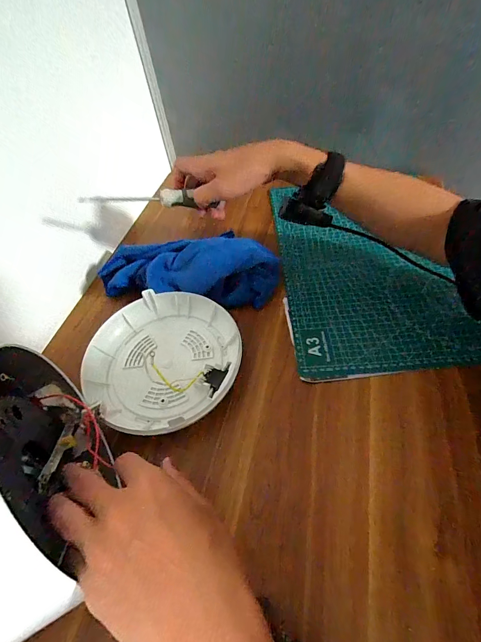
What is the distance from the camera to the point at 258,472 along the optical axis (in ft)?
1.131

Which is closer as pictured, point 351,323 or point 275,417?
point 275,417

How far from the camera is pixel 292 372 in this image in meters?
0.408

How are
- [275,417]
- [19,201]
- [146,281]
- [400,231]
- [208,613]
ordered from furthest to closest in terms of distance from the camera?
[19,201], [146,281], [400,231], [275,417], [208,613]

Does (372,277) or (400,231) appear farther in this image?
(372,277)

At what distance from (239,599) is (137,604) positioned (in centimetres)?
5.5

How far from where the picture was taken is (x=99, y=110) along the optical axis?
28.36 inches

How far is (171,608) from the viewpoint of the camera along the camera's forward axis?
0.160 meters

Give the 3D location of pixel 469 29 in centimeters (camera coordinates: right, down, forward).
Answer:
(24.1, -30.7, 32.9)

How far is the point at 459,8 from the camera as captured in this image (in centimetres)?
29.5

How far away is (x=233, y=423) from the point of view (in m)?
0.378

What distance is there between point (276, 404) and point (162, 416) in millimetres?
142

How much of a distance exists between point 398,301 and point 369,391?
0.155 metres

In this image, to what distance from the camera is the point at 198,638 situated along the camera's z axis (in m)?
0.150

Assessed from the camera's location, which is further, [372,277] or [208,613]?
[372,277]

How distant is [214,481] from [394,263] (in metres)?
0.420

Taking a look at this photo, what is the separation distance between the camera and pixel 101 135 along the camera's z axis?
0.755 meters

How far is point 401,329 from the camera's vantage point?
16.92 inches

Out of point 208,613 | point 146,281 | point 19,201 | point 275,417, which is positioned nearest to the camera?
point 208,613

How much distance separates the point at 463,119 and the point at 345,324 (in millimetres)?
354

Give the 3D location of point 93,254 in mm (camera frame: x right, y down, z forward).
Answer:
(-264, -119, 561)

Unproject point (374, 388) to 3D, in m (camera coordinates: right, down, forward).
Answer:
(0.168, 0.084, 0.392)

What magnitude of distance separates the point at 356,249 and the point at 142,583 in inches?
20.54
